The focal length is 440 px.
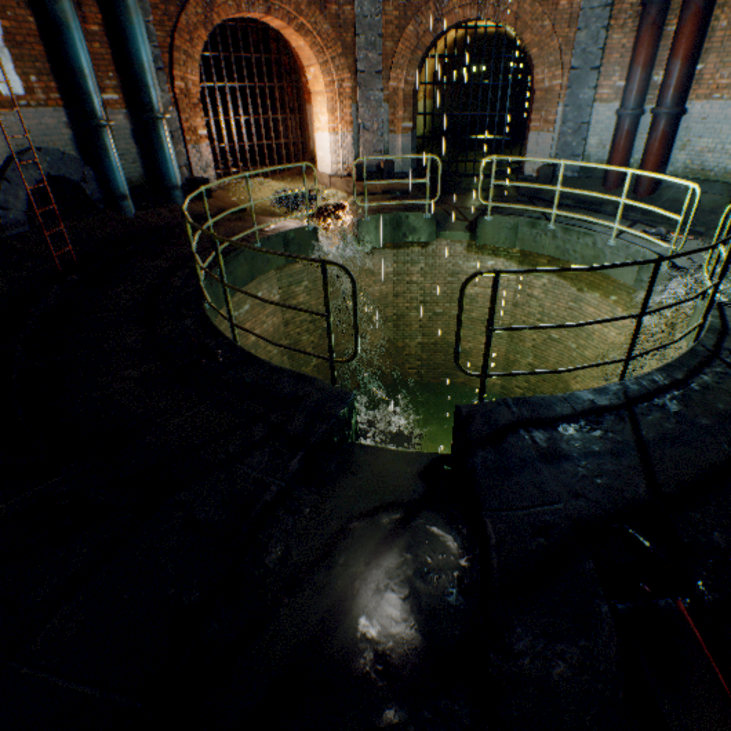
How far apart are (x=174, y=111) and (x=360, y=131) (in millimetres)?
4714

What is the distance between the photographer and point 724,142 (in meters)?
8.88

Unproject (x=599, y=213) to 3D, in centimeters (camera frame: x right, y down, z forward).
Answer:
(539, -350, 982)

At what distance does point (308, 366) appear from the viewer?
11.4m

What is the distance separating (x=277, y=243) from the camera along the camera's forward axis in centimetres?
905

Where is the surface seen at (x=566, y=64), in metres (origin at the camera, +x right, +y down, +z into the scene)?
(5.00, -7.48, 10.58)

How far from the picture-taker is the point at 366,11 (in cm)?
1077

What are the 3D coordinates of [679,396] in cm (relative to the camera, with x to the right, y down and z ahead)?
(289, 29, 391)

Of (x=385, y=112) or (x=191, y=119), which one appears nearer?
(x=191, y=119)

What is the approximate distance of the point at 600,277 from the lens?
8900mm

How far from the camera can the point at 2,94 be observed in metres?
7.30

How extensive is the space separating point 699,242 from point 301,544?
8.87 m

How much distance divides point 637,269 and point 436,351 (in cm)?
576

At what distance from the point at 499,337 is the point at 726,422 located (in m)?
8.11

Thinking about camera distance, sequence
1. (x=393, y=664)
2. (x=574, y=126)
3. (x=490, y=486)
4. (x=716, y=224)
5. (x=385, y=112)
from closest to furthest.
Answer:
(x=393, y=664), (x=490, y=486), (x=716, y=224), (x=574, y=126), (x=385, y=112)

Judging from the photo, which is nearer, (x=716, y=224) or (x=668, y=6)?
(x=716, y=224)

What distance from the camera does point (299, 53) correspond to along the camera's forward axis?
11604 mm

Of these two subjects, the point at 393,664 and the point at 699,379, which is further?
the point at 699,379

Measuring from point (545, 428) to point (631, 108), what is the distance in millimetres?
9931

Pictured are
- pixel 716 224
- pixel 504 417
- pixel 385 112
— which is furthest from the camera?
pixel 385 112

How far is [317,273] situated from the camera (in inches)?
413

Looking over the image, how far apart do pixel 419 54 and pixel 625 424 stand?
11.7m

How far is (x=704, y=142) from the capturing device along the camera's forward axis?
30.2 feet
